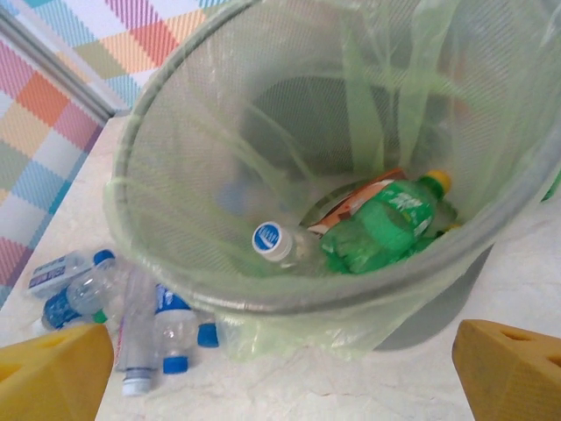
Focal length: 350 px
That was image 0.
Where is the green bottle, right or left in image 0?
Right.
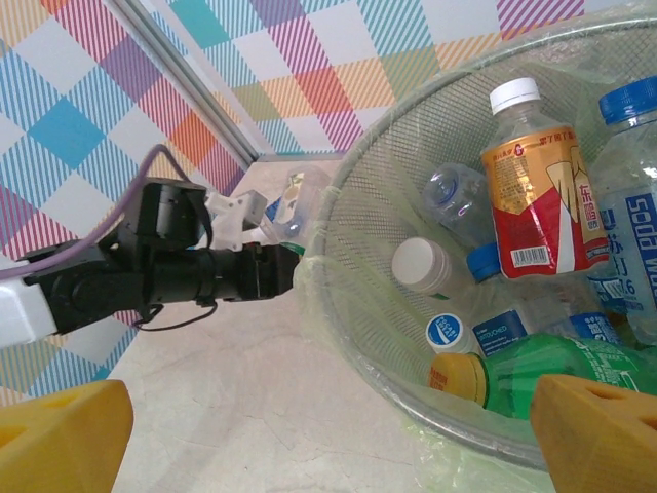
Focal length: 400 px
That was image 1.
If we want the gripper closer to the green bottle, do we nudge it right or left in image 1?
Right.
